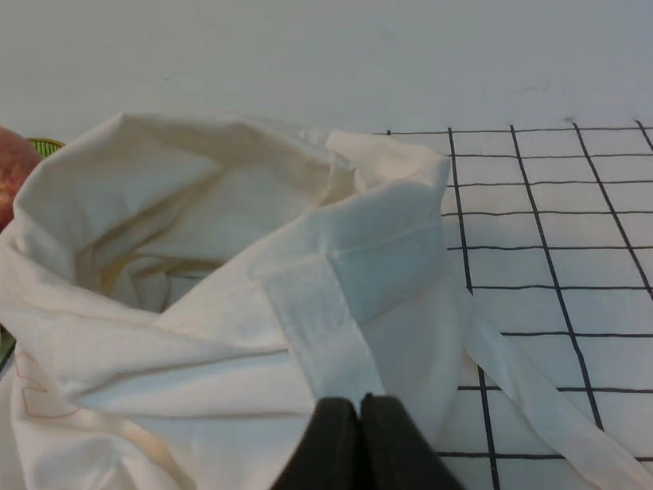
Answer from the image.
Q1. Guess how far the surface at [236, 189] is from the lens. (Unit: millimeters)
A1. 363 mm from the camera.

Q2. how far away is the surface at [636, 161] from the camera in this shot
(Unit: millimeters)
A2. Close to 516 mm.

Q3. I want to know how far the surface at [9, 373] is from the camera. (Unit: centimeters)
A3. It's 33.0 cm away.

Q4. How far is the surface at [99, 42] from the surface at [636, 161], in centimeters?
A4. 40.1 cm

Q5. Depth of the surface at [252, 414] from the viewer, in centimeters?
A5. Its depth is about 25.1 cm.

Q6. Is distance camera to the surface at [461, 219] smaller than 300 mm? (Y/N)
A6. N

